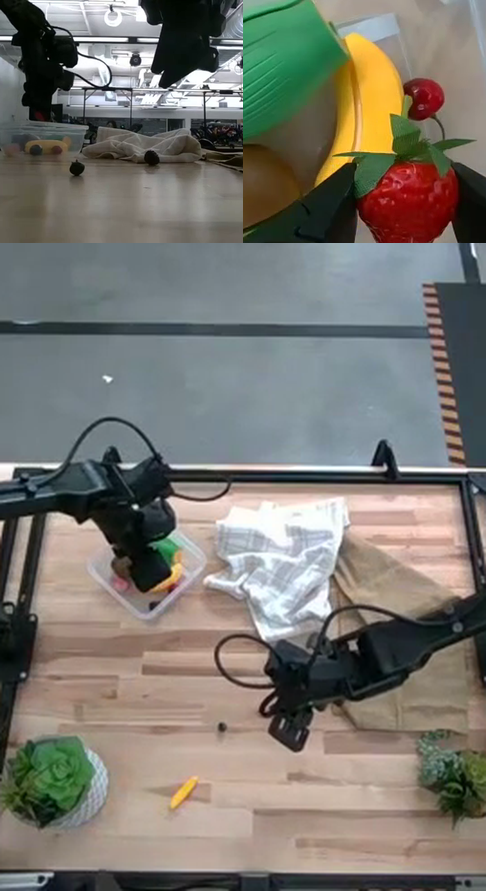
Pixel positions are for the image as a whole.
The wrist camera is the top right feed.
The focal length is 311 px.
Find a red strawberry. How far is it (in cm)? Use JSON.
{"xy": [406, 213], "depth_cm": 8.5}
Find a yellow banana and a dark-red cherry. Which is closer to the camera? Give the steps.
Yellow banana: at (368, 94), depth ≈ 14.7 cm
Dark-red cherry: at (424, 97), depth ≈ 16.9 cm
Depths: 14.7 < 16.9
Answer: yellow banana
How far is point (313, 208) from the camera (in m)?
0.07
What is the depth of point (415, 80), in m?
0.17
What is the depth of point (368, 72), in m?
0.15
